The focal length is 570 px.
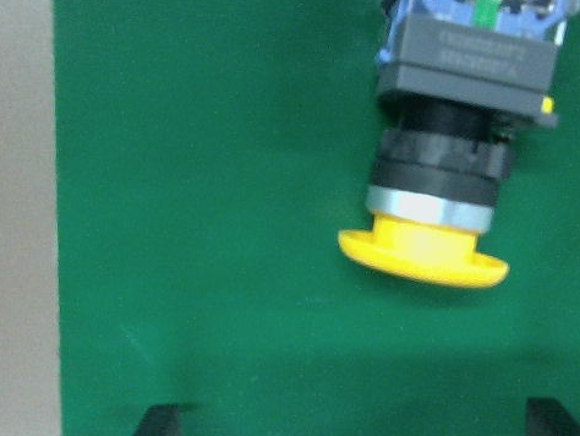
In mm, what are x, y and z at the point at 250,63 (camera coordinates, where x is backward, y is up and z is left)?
(-136, 37, 10)

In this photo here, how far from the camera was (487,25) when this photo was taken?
117 mm

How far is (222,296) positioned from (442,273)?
0.182 feet

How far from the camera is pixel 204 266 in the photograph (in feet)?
0.473

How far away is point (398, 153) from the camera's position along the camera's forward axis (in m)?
0.125

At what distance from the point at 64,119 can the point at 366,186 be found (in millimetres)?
75

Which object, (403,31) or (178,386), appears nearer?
(403,31)

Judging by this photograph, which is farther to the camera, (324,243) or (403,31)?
(324,243)

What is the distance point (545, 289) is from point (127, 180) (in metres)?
0.114

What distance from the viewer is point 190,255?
0.144 meters

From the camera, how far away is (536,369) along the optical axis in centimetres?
15.9

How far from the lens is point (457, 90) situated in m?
0.116

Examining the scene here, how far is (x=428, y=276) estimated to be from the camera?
0.413 ft

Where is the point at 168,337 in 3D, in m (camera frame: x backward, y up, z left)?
(-0.147, -0.030, 0.031)

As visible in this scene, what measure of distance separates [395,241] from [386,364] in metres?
0.044

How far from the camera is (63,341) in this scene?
0.146 metres

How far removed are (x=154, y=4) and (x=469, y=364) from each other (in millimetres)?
124

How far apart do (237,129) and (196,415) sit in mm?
76

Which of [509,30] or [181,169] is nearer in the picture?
[509,30]

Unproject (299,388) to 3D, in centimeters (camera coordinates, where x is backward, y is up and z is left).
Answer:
(-15.2, -4.6, -0.2)

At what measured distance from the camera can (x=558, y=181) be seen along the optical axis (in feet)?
0.490
